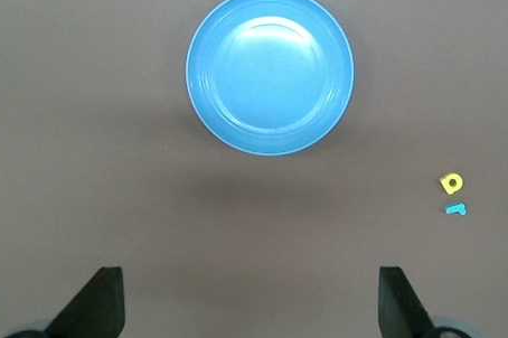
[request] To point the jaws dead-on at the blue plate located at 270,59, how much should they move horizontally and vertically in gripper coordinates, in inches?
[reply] 0.1 to the left; 3.7 up
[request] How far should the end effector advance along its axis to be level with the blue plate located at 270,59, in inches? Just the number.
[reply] 14.7
